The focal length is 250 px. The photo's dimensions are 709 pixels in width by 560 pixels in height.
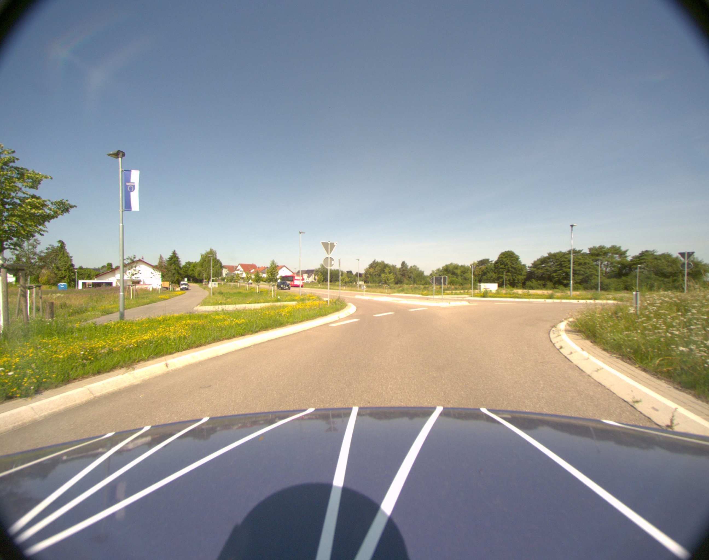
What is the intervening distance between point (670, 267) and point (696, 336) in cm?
8249

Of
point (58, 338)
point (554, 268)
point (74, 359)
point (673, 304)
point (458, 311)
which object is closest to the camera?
point (74, 359)

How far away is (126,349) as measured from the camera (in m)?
4.96

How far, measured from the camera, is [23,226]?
519cm

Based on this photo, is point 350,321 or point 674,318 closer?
point 674,318

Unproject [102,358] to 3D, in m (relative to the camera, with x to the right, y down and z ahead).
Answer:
(-4.43, 1.31, 4.35)

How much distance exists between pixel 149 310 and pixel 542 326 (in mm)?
21737

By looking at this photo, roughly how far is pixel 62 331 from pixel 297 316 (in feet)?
18.8

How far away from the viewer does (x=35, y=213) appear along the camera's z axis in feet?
18.6

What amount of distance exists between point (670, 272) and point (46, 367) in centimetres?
9121

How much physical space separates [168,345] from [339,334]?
4.29m

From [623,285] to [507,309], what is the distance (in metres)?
67.8

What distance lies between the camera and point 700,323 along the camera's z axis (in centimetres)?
495

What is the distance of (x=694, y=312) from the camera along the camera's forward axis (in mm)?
5198

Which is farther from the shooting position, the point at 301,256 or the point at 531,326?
the point at 301,256

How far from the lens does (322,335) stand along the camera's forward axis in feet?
25.6

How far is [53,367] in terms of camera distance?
3991 mm

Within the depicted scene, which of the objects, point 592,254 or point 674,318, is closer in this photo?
point 674,318

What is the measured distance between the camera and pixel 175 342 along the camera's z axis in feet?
18.0

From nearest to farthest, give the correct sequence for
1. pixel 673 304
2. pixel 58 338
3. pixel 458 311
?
1. pixel 58 338
2. pixel 673 304
3. pixel 458 311

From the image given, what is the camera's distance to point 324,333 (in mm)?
8062

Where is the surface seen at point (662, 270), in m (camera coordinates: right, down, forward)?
(69.71, -2.93, 56.68)

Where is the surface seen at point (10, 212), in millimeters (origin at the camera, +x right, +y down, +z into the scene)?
(-7600, -1554, 5484)
